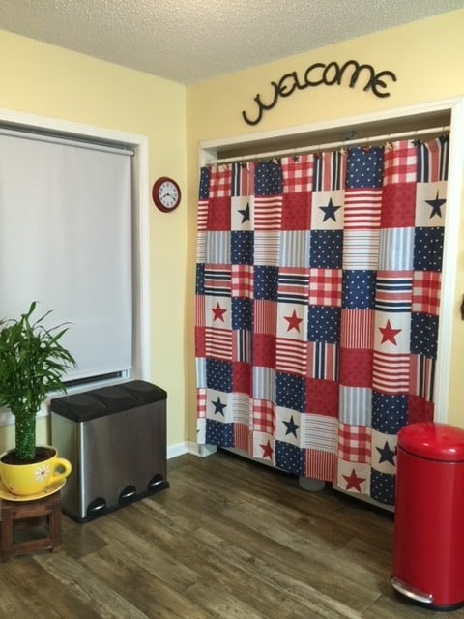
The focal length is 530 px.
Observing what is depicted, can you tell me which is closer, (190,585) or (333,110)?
(190,585)

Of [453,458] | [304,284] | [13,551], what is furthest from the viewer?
[304,284]

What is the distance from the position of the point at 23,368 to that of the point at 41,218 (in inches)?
34.4

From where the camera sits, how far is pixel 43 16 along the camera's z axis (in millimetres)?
2453

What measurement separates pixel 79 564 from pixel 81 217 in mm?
1795

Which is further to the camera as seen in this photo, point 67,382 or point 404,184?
point 67,382

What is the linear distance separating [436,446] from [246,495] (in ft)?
4.48

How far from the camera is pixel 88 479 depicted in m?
2.78

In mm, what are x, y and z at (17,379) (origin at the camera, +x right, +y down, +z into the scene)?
(-973, 318, 2418)

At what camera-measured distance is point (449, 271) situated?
2.40 meters

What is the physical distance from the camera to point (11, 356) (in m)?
2.39

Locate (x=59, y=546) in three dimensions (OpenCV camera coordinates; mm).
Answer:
(-816, 1123, 2518)

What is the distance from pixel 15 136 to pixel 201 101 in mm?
1219

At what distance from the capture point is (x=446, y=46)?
7.82ft

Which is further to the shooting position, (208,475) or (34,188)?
(208,475)

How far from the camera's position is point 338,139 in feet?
9.70

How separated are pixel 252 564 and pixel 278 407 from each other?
0.93 metres

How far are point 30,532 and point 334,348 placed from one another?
1.80 m

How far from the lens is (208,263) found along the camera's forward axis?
339cm

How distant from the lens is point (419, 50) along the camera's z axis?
247 cm

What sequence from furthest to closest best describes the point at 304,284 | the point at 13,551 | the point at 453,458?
1. the point at 304,284
2. the point at 13,551
3. the point at 453,458

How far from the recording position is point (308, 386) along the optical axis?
117 inches

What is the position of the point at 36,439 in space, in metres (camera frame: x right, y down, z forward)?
(-1.09, 0.72, 2.95)
